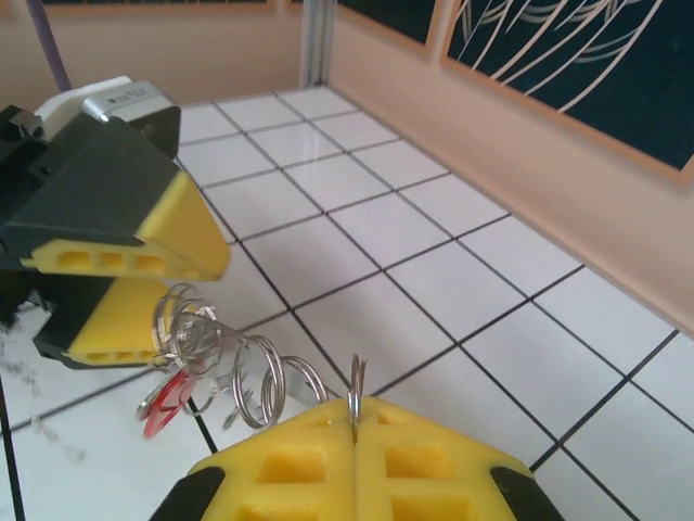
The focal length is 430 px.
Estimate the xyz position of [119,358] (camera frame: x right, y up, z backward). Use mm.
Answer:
(-110, -46, -207)

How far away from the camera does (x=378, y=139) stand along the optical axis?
60.5 cm

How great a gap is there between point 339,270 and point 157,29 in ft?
1.536

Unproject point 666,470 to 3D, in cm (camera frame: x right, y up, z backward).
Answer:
(22.1, -14.2, -29.3)

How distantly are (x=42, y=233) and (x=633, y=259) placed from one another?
0.501m

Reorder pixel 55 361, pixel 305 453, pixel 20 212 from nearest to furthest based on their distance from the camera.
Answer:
pixel 305 453 < pixel 20 212 < pixel 55 361

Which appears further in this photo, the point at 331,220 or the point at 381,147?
the point at 381,147

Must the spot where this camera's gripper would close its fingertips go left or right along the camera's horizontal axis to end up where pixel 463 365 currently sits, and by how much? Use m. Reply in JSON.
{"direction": "right", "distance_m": 0.090}

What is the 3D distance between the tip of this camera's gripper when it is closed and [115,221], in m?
0.100

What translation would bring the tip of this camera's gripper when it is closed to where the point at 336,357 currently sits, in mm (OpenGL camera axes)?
(-10, -37, -236)

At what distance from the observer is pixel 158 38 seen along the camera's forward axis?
0.603 metres

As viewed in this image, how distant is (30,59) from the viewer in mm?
536

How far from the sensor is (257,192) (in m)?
0.475

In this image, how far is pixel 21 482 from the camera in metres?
0.241

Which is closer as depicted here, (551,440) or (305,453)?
(305,453)

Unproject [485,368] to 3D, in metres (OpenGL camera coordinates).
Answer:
(0.110, -0.082, -0.339)

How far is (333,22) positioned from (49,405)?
0.684 metres

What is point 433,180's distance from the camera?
0.540 metres

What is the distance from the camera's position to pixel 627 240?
0.441 m

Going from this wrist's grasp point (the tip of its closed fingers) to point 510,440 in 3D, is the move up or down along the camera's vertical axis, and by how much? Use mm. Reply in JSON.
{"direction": "down", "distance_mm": 87}

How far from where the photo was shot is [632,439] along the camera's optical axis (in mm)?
307

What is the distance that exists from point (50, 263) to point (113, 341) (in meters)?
0.068

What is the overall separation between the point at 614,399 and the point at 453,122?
15.40 inches

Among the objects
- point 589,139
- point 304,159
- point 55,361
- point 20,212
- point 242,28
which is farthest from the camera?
point 242,28

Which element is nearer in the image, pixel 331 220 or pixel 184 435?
pixel 184 435

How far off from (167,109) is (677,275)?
46.8 cm

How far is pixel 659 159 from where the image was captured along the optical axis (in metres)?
0.398
